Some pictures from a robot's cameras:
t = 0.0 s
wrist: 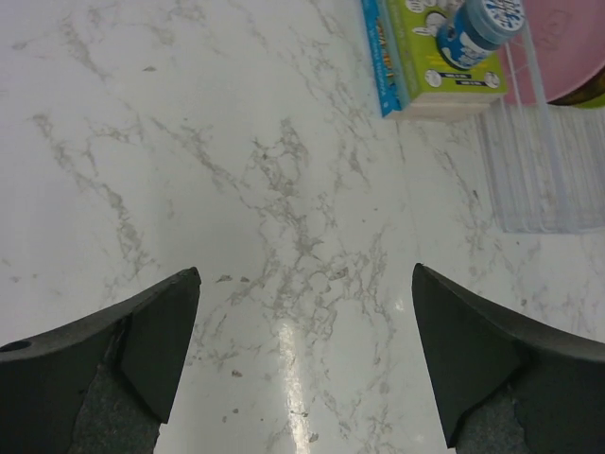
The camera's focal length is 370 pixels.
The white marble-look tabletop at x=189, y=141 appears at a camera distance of 38 cm.
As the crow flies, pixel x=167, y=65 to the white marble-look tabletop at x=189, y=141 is 9 cm.
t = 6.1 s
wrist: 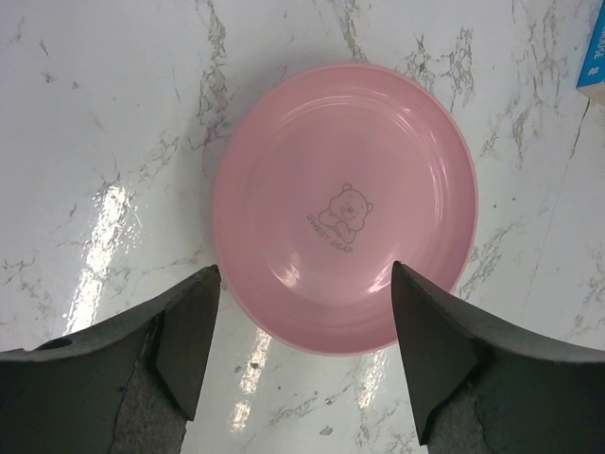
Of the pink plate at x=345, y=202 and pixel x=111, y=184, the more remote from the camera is the pink plate at x=345, y=202.
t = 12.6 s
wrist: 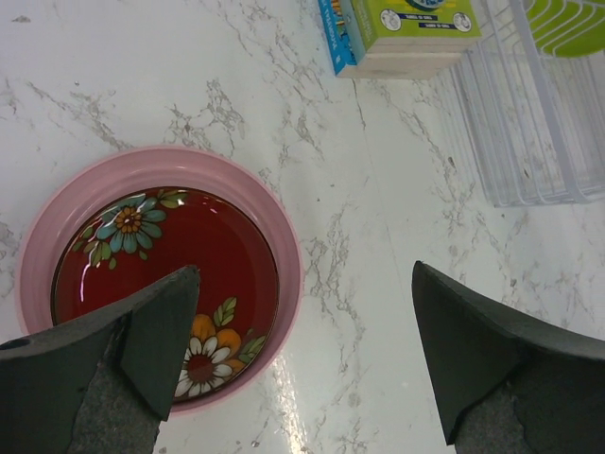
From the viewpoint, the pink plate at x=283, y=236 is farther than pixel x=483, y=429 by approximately 23 cm.
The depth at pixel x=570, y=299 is 47 cm.
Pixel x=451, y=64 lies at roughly 42 cm from the camera.
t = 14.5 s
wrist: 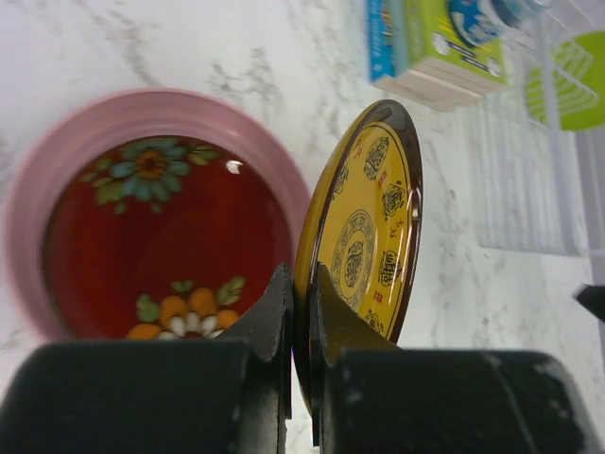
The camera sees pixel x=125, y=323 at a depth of 23 cm.
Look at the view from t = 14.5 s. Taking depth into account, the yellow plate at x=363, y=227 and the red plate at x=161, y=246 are 14 cm apart.
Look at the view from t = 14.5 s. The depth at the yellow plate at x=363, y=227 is 20 cm.
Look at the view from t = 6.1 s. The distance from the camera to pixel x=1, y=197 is 21 cm.
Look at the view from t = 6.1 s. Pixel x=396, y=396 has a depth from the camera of 31 cm.
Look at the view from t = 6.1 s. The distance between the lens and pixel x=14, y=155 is 21 cm.
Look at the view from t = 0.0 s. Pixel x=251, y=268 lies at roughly 38 cm from the camera.
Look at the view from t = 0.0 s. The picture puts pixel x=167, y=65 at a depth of 39 cm.
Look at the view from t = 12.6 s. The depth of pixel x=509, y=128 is 49 cm.
